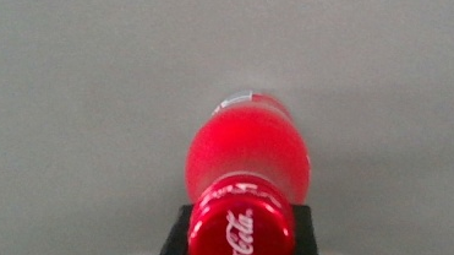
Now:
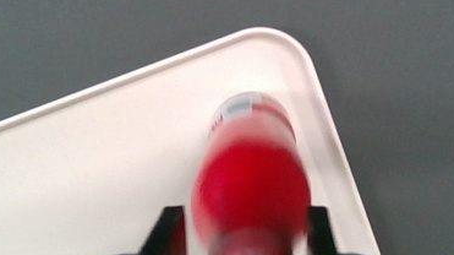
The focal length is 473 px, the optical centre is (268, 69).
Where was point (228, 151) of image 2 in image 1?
moved
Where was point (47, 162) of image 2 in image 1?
out of view
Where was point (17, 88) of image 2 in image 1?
out of view
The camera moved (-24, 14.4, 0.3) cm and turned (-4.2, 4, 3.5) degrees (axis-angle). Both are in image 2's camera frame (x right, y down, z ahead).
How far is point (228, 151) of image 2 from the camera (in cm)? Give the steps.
Match in image 1: it moved, so can't triangulate
Depth: about 17.9 cm
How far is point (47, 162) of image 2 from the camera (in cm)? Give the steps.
Match in image 1: out of view, so can't triangulate
Depth: about 30.4 cm
